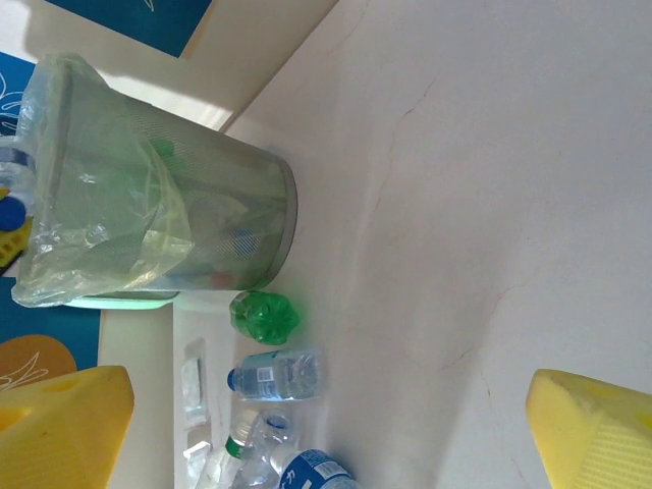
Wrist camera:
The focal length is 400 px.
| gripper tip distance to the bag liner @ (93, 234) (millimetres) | 358 |
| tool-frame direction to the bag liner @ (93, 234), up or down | down |
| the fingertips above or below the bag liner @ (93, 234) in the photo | below |
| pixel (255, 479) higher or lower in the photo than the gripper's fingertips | lower |
